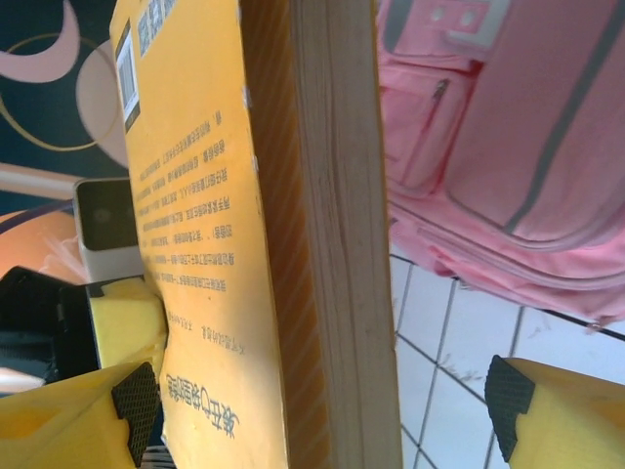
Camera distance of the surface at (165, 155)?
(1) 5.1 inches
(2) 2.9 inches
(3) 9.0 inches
(1)
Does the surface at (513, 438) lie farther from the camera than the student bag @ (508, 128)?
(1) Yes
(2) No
(2)
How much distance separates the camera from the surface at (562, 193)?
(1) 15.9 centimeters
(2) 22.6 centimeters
(2)
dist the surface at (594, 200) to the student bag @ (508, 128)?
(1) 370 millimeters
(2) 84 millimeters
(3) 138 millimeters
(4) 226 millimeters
(2)
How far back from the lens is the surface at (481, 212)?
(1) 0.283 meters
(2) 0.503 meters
(1)
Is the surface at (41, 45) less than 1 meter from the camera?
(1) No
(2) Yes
(2)
